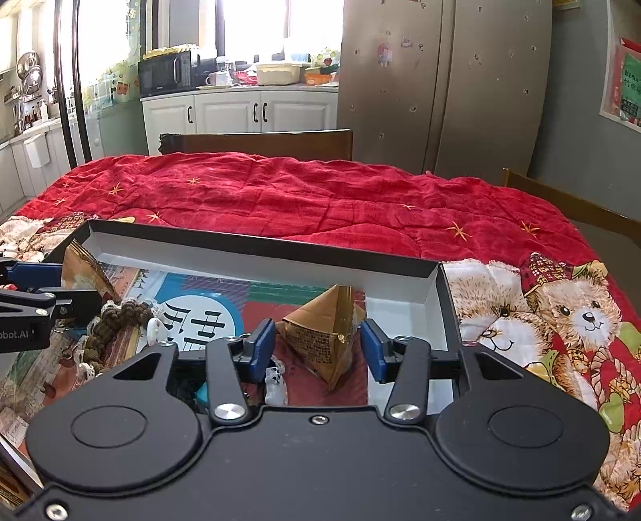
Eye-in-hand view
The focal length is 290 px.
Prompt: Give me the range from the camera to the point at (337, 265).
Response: 21.2 centimeters

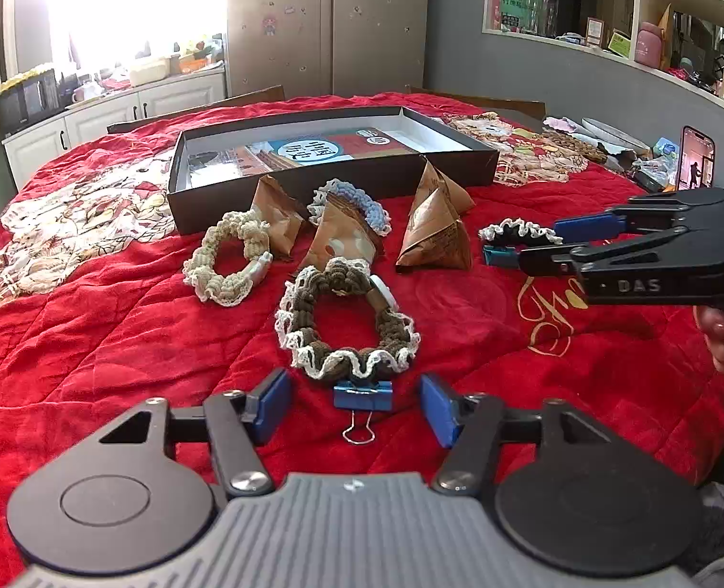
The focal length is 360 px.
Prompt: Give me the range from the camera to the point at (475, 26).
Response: 114.8 centimeters

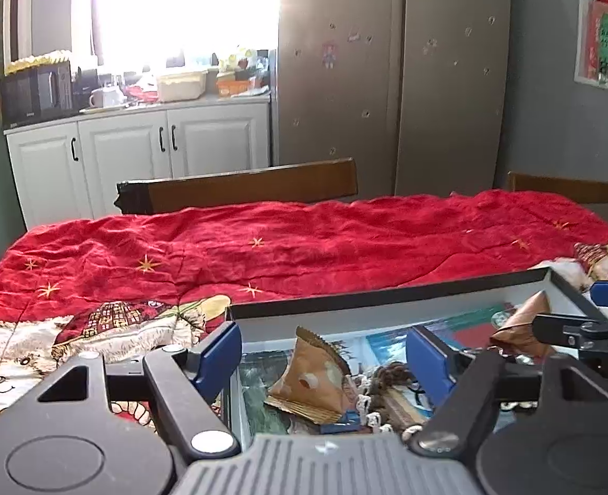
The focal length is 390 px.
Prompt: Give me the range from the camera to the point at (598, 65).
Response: 89.2 centimeters

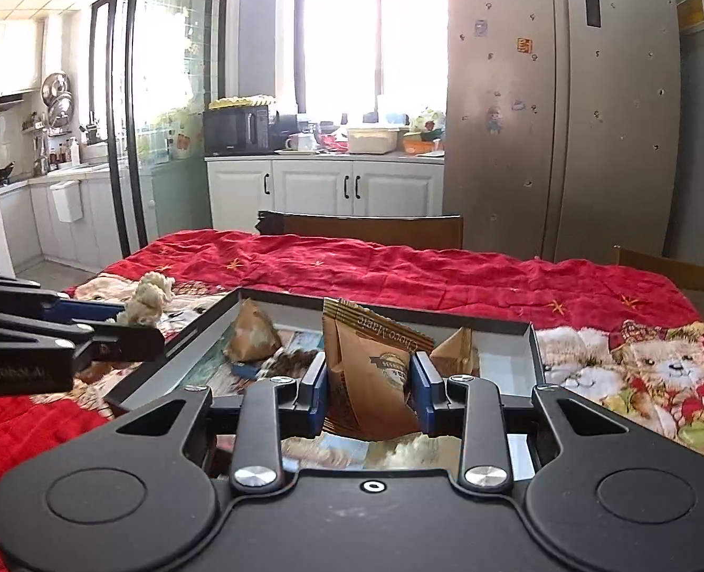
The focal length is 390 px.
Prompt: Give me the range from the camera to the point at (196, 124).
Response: 212.3 centimeters

